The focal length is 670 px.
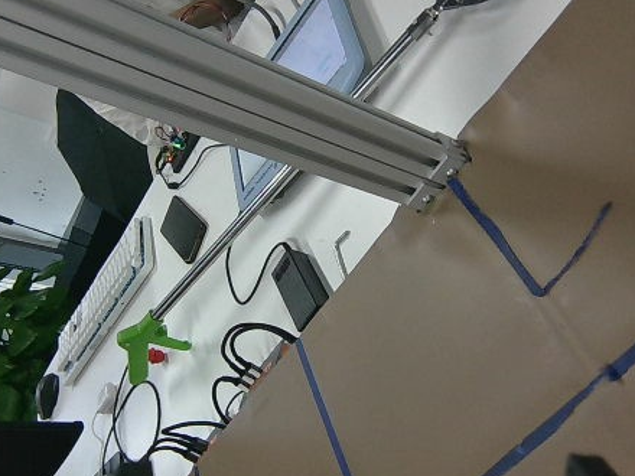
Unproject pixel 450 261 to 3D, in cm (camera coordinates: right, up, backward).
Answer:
(11.0, -2.0, -55.7)

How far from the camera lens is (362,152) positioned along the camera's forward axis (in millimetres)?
517

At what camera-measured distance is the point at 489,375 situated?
0.502m

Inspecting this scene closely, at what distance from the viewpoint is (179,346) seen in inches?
41.08

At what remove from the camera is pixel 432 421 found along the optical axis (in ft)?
1.762

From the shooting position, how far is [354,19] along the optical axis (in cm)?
84.5

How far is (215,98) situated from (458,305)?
0.251 m

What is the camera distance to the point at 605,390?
430 mm

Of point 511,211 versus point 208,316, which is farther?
point 208,316

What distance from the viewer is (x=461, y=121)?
0.691 meters

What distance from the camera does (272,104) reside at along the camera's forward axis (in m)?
0.463

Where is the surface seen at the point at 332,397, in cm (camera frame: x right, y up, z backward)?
(1.4, -15.2, -64.1)

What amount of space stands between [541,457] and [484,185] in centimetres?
21.1

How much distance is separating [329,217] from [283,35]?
0.306 meters

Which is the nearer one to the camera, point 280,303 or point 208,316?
point 280,303

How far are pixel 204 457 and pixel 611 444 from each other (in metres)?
0.520

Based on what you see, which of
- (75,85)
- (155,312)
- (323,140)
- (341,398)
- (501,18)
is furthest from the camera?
(155,312)

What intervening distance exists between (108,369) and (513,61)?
38.77 inches

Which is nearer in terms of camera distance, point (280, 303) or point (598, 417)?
point (598, 417)

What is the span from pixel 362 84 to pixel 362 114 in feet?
0.969

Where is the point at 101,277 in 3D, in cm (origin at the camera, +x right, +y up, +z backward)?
(-44.4, -8.2, -137.5)

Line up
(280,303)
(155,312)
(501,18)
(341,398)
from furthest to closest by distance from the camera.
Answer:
(155,312) → (280,303) → (501,18) → (341,398)

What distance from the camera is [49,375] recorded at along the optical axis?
61.17 inches
